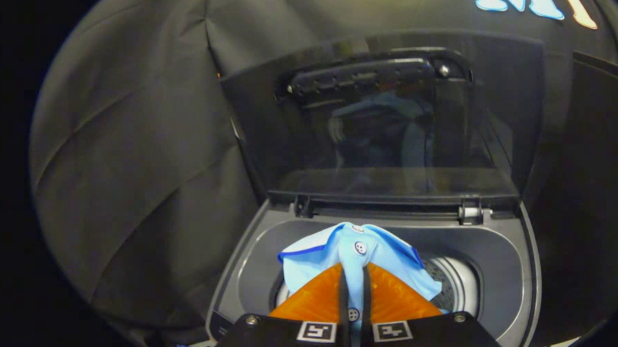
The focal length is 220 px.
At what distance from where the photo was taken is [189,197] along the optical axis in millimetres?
600

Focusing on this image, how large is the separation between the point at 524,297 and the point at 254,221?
334mm

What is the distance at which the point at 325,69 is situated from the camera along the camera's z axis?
19.4 cm

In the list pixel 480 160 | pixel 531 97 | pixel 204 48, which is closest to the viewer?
pixel 531 97

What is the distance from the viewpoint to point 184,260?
1.867 feet

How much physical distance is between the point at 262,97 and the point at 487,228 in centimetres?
30.9

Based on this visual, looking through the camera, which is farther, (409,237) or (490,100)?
(409,237)

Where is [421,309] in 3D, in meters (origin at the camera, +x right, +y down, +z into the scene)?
(0.045, 0.070, 0.072)

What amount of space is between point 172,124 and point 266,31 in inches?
16.56

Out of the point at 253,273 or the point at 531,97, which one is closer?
the point at 531,97

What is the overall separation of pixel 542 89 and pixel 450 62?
9.6cm

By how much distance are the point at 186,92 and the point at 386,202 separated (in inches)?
25.10

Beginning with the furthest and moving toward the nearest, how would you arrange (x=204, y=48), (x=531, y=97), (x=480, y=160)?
(x=204, y=48), (x=480, y=160), (x=531, y=97)

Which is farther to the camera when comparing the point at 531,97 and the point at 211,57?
the point at 211,57

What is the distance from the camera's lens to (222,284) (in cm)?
22.5

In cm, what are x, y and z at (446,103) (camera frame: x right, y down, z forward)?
(12.1, -7.5, 16.7)

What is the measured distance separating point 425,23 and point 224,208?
0.907 metres

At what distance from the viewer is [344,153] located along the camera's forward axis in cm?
25.4

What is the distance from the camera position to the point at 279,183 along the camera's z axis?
1.109ft

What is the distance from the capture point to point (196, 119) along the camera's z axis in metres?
0.596

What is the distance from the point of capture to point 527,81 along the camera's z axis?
0.109 m

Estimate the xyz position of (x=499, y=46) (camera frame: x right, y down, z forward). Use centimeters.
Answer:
(15.0, -12.6, 10.6)

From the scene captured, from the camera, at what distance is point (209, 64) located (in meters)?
0.589
